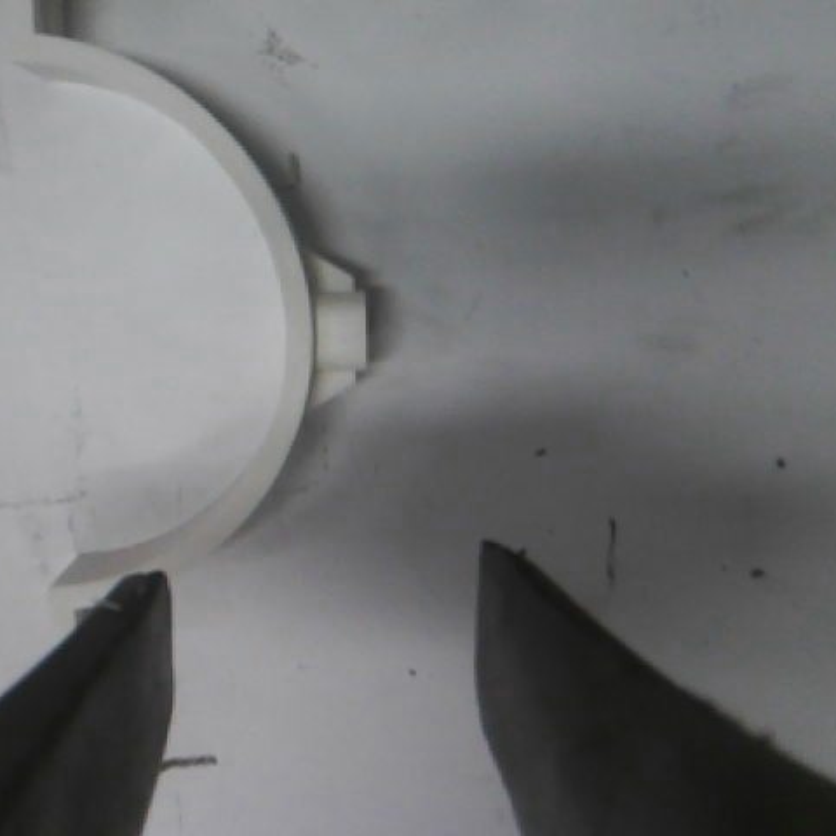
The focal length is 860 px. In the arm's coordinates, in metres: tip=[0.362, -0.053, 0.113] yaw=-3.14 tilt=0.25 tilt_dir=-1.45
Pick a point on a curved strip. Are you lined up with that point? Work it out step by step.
Curved strip: pixel (53, 56)
Going straight down, the gripper lands at: (342, 485)
Offset right in the picture: about -0.061 m
Offset up in the picture: about 0.100 m
Picture right, in the arm's axes = (cos(yaw), sin(yaw)) = (cos(-3.14), sin(-3.14)) = (-1.000, -0.002)
Picture up, in the arm's axes = (-sin(yaw), cos(yaw)) = (0.002, -1.000)
Move = offset right * picture right + offset up * picture up = -0.061 * (-1.000, -0.002) + 0.100 * (0.002, -1.000) = (0.061, -0.100) m
New position = tip + move = (0.362, -0.053) + (0.061, -0.100) = (0.423, -0.153) m
Length of the move = sqrt(0.061^2 + (-0.100)^2) = 0.117 m
Lined up (within 0.02 m)? 0.117 >= 0.02, so no
